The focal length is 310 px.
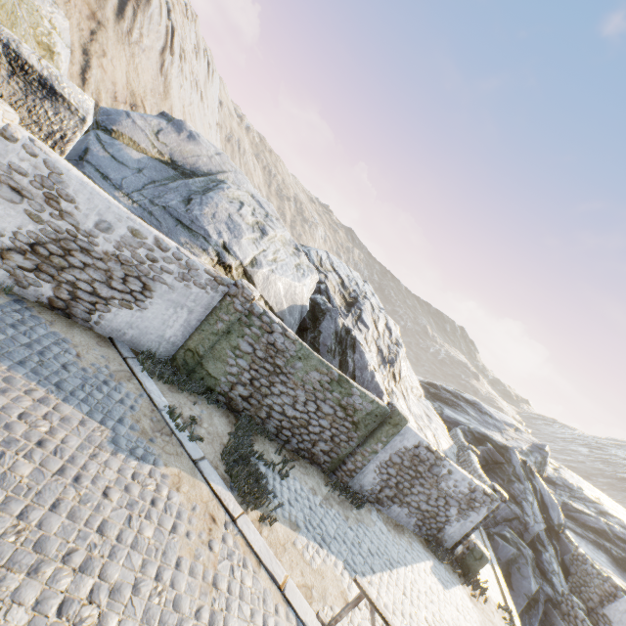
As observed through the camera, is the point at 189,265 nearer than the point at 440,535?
Yes

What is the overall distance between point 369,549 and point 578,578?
57.9 feet

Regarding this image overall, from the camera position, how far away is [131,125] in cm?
1059

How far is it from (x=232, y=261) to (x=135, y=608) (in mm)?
7458

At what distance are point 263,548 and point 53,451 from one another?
4.17 metres

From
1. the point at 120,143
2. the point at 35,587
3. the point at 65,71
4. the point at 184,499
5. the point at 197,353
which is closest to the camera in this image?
the point at 35,587

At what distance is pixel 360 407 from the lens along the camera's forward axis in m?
9.88

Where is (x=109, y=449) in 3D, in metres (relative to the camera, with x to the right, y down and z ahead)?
(-3.64, 2.44, 5.59)

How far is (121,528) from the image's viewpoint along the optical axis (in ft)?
15.5

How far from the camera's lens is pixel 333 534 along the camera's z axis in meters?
8.16

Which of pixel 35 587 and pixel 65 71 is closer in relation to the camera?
pixel 35 587

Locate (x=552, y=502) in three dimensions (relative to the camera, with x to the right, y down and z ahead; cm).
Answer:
(1505, 1191, 1970)

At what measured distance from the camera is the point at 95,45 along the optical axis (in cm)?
2142

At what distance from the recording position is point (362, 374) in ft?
40.1

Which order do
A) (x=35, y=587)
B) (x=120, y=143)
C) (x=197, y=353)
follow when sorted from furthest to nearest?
(x=120, y=143)
(x=197, y=353)
(x=35, y=587)

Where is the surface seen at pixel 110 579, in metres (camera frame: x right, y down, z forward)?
(-2.68, 3.52, 4.13)

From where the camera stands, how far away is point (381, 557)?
8922 millimetres

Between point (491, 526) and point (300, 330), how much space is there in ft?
53.6

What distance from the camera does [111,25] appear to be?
2325cm

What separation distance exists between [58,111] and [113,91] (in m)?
20.4

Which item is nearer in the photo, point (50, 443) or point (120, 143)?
point (50, 443)

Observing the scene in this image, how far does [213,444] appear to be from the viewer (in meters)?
7.64

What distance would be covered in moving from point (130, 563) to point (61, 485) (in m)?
1.52
